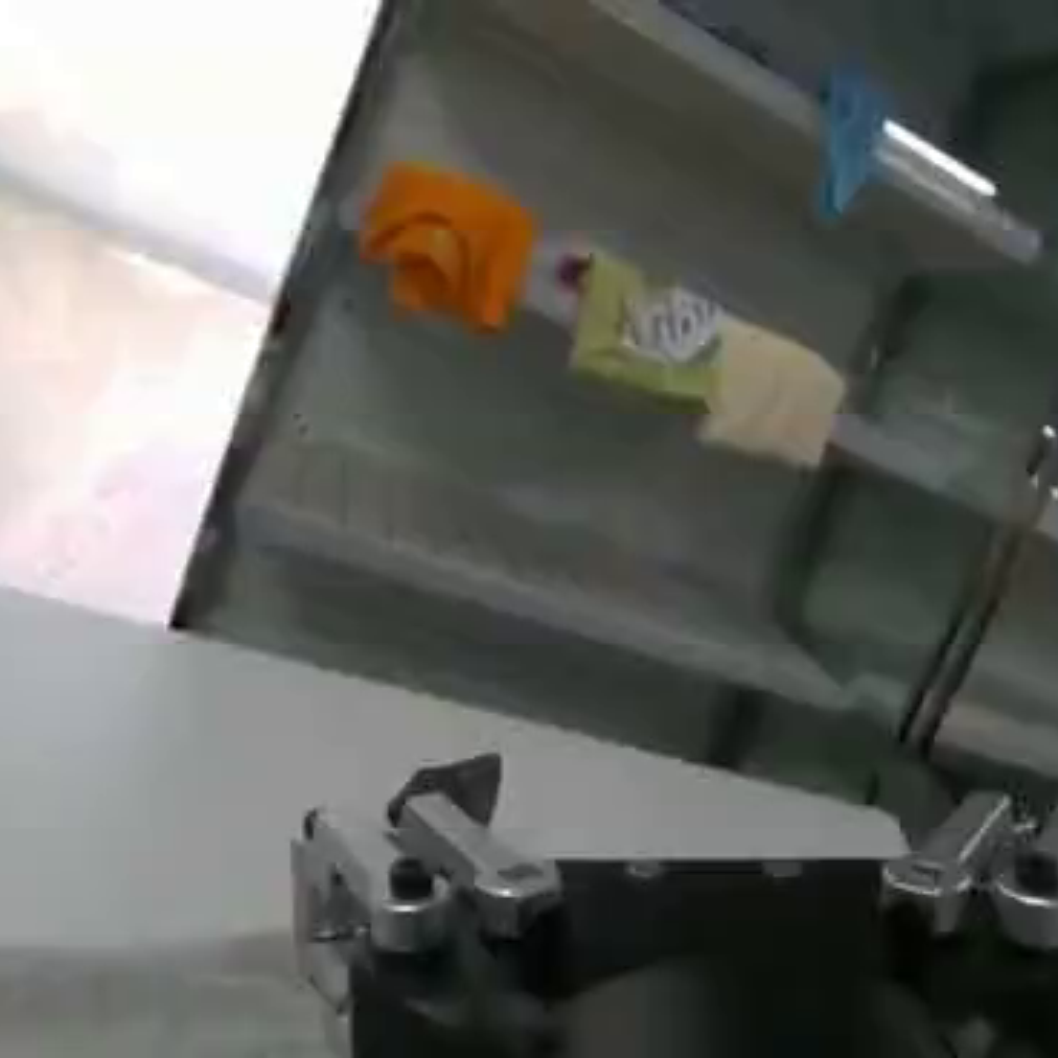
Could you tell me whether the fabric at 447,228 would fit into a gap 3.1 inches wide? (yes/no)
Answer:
no
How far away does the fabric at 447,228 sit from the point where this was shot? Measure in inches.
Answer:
It's about 41.8 inches away.
